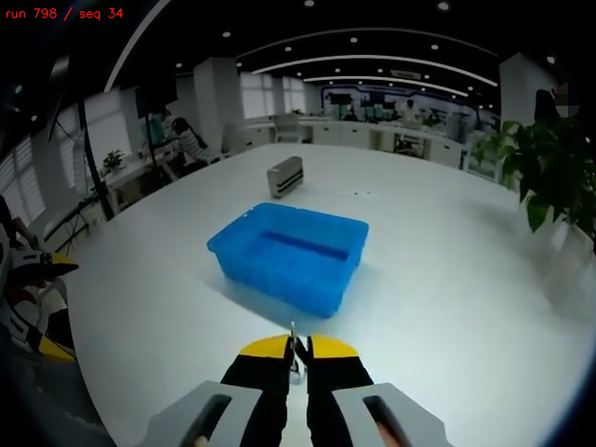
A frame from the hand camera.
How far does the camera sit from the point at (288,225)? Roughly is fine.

~30 centimetres

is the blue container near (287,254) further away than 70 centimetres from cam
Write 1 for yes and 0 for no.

0

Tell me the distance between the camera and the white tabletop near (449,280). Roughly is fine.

~21 centimetres

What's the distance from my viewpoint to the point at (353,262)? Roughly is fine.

~19 centimetres

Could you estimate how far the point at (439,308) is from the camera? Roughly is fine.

~18 centimetres

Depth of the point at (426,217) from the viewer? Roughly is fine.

~35 centimetres

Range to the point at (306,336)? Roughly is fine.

~18 centimetres

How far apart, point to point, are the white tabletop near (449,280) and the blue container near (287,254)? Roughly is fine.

~23 centimetres

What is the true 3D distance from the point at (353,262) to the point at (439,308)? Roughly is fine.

~13 centimetres

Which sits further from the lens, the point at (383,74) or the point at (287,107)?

The point at (287,107)

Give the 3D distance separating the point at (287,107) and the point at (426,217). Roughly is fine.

~656 centimetres

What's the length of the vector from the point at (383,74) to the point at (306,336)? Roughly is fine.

~647 centimetres

